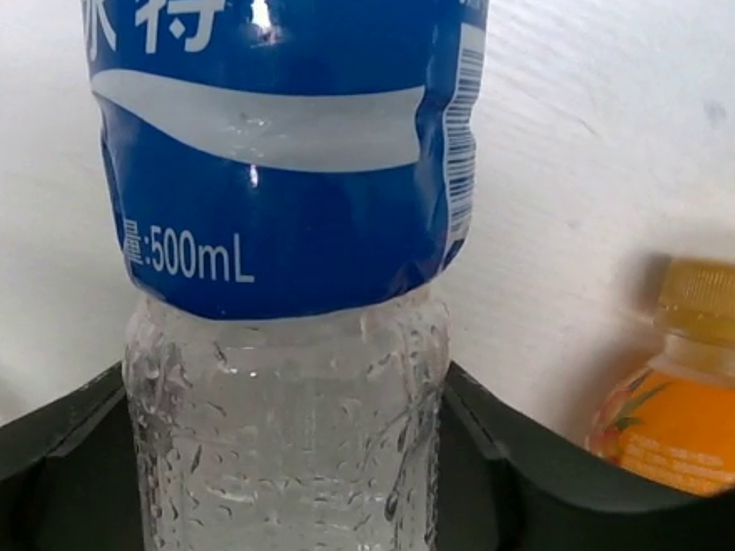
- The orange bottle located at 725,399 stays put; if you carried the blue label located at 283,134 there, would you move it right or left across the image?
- right
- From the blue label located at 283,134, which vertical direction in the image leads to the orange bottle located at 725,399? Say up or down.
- down
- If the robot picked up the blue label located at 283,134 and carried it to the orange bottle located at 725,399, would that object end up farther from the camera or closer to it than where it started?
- farther
